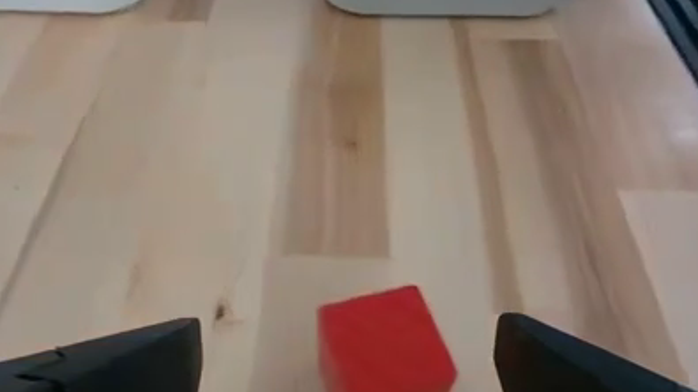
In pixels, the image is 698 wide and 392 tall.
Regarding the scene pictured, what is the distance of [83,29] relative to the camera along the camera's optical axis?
11.86 inches

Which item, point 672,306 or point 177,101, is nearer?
point 672,306

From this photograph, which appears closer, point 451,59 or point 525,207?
point 525,207

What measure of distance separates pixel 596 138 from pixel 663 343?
98 mm

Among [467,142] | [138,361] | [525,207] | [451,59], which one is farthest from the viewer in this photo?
[451,59]

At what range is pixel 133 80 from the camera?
271mm

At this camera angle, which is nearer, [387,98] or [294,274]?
[294,274]

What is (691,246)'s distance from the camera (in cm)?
21.4

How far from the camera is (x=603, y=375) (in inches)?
3.09

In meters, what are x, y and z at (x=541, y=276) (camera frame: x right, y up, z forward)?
(0.066, -0.028, 0.202)

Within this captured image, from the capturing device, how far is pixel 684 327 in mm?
190

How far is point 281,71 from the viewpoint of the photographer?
28.0 centimetres

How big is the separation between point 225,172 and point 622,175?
0.16 meters

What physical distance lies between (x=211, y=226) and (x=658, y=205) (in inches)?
6.66

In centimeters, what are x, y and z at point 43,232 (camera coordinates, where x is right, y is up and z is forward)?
(-11.5, -1.3, 20.5)

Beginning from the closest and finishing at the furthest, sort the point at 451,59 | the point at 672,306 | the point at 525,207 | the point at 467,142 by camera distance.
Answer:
the point at 672,306 → the point at 525,207 → the point at 467,142 → the point at 451,59

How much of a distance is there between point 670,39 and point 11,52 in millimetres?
338

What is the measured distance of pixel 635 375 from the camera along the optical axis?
80 mm

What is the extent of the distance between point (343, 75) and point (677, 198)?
0.15m

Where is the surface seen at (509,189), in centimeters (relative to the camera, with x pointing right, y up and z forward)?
(6.2, 0.2, 23.0)

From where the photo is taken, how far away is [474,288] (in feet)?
0.65

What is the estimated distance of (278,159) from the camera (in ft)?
0.78

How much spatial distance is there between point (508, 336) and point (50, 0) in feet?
0.96
